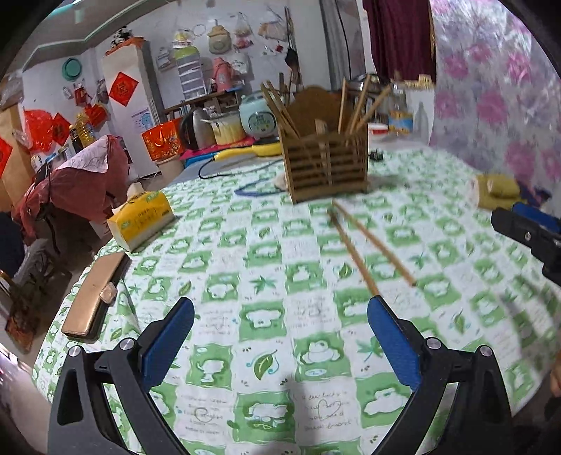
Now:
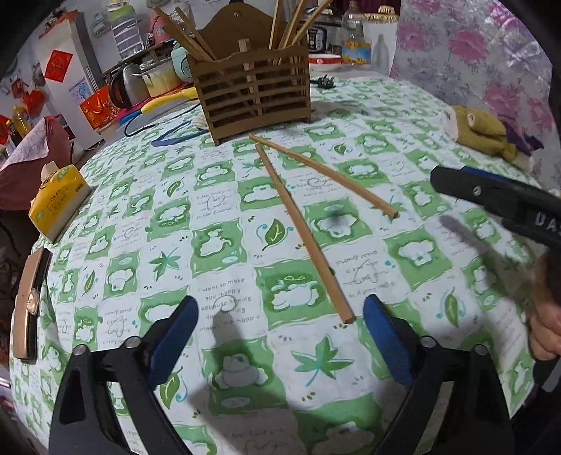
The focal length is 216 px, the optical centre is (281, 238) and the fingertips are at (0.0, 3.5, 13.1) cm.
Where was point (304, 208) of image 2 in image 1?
[363, 257]
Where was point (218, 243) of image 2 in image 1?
[305, 274]
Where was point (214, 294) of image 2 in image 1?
[304, 305]
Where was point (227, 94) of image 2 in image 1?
[307, 165]
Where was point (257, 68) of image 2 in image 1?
[330, 148]
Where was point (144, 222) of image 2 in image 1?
[240, 253]
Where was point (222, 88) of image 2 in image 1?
[303, 160]
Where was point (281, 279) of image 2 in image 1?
[349, 299]
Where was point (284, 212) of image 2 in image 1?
[350, 259]
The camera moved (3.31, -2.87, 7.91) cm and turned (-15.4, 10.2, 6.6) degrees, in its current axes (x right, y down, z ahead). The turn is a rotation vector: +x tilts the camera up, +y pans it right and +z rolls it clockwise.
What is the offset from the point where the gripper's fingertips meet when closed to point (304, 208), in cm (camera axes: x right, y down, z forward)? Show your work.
Same point in image 1: (363, 257)
Lens distortion: too large to triangulate
Depth: about 17.1 cm
Right of the camera = (x - centre x) * depth / focal length = (304 - 281) * 17.1 / 216 = 1.8 cm
Down from the camera = (y - centre y) * depth / focal length = (208 - 238) * 17.1 / 216 = -2.4 cm
From the fingertips = (right, down, depth) - fingertips = (1.8, -2.4, 17.1) - (0.0, 3.5, 13.1) = (1.8, -5.9, 4.0) cm
If I closed now, would that point be between the fingertips? no
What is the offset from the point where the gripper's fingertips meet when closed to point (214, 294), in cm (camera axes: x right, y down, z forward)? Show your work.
Same point in image 1: (304, 305)
Lens distortion: too large to triangulate
Depth: about 13.4 cm
Right of the camera: about -4.4 cm
Down from the camera: about 3.7 cm
From the fingertips = (right, down, depth) - fingertips = (-4.4, 3.7, 13.4) - (0.0, 3.5, 13.1) = (-4.4, 0.2, 0.3) cm
If I closed now, would that point be between the fingertips? maybe
